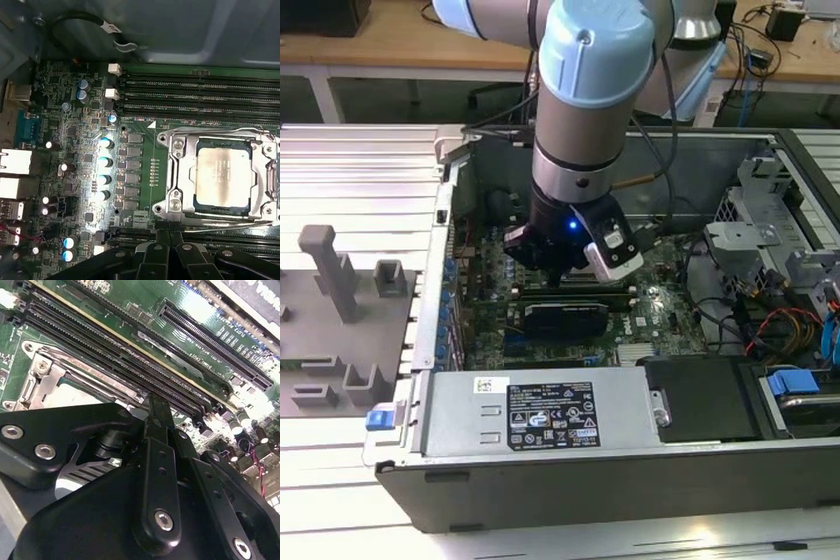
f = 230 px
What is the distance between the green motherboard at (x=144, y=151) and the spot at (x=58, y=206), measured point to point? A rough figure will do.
About 0.08m.
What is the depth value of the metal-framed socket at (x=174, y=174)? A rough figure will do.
0.18m, roughly.
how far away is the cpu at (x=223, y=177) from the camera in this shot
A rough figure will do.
Around 0.17m.
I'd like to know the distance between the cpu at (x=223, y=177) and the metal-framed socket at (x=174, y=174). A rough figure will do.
Roughly 0.04m in a straight line.
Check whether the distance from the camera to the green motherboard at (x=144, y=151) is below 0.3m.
yep
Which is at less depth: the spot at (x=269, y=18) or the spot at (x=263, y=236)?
The spot at (x=269, y=18) is closer to the camera.
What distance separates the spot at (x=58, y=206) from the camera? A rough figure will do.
The depth is 0.18m.
